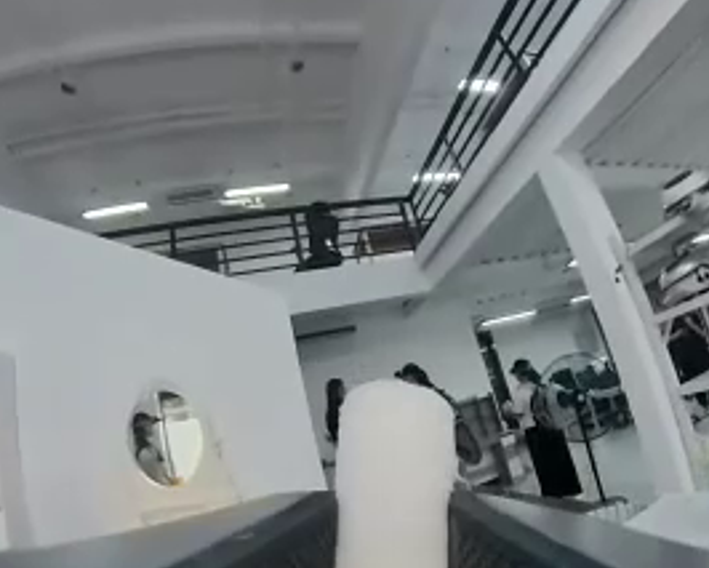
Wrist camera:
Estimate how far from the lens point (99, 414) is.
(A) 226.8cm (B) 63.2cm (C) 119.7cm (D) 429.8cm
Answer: (A) 226.8cm
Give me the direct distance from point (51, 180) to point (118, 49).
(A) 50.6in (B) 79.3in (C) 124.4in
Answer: (C) 124.4in
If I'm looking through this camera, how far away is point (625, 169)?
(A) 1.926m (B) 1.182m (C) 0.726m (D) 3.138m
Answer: (D) 3.138m
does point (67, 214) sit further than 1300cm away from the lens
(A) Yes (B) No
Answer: (B) No
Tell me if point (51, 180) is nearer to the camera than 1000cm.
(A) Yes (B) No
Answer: (A) Yes
